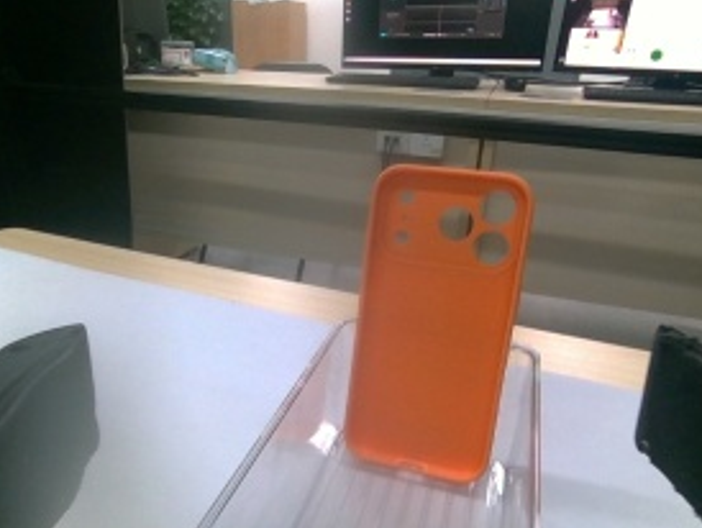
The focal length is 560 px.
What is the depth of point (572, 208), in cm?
139.5
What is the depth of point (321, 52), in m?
3.08
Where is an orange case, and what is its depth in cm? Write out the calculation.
Location: (439, 326)
Endpoints: (416, 472), (457, 167)
Size in the image = √((457 - 416)² + (472 - 167)²) = 308 px
True size ≈ 15.5 cm
Distance from the camera = focal length × true size / size in the image = 560 × 15.5 / 308 = 28.2 cm
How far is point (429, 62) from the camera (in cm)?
169.7
